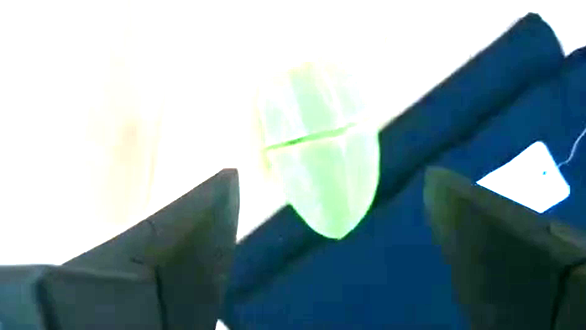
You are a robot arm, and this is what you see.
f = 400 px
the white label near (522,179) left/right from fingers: 11.1 cm to the right
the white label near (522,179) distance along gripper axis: 9.1 cm
